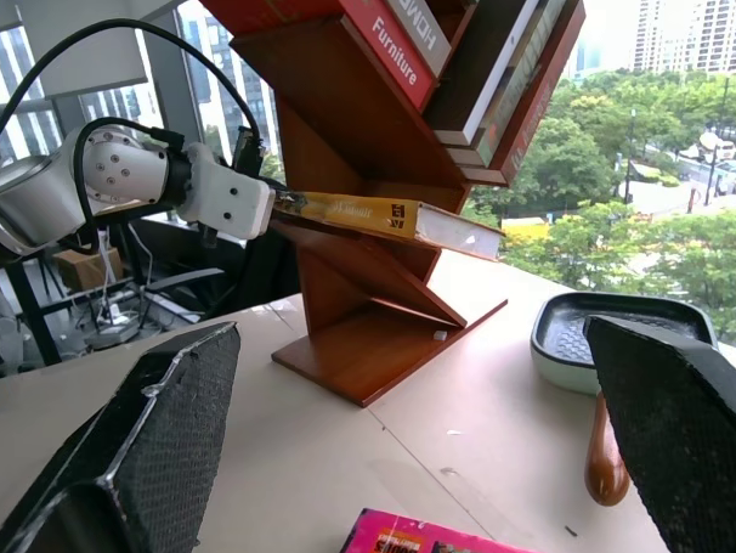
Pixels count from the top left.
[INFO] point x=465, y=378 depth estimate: 0.494 meters
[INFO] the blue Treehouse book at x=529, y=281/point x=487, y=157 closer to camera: not in view
